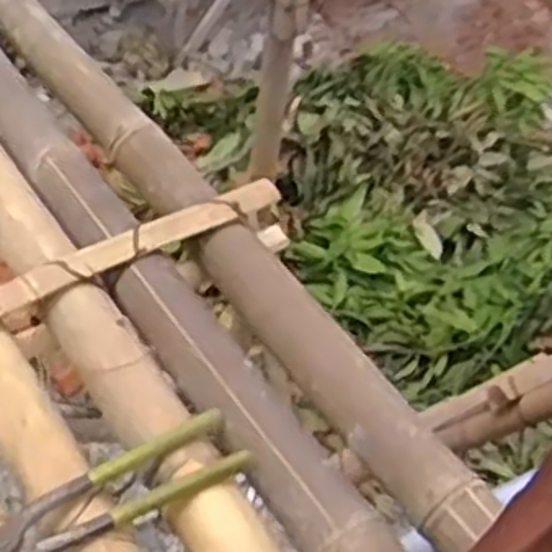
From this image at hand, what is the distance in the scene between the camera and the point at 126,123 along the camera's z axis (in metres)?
1.029

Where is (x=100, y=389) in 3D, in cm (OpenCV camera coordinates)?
(-14.9, 9.6, 79.9)

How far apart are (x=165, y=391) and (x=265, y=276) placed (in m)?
0.147

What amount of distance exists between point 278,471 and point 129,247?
0.268 meters

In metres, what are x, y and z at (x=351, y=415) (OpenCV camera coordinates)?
(0.062, 0.116, 0.799)

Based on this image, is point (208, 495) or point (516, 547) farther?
point (208, 495)

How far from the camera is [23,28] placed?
119.2cm

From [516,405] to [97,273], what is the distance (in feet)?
3.976

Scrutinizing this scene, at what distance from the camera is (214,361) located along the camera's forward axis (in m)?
0.807

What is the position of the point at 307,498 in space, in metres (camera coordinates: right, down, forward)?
(0.024, 0.170, 0.730)

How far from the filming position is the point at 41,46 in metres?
1.168

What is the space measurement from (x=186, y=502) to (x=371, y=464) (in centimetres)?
15.5

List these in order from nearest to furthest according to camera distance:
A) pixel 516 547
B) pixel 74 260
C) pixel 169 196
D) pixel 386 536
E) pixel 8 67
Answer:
pixel 516 547 < pixel 386 536 < pixel 74 260 < pixel 169 196 < pixel 8 67

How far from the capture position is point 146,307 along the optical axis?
85.8 cm

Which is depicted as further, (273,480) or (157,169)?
(157,169)

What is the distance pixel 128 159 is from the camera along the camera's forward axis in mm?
1022

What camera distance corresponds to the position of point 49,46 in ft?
3.832

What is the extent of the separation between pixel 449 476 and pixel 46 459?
1.042ft

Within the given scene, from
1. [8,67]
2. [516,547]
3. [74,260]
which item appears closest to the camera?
[516,547]

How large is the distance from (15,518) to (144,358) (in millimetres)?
193

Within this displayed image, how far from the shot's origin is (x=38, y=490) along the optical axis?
2.430 feet

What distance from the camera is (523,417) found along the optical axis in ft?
6.166

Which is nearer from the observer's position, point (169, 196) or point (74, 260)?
point (74, 260)
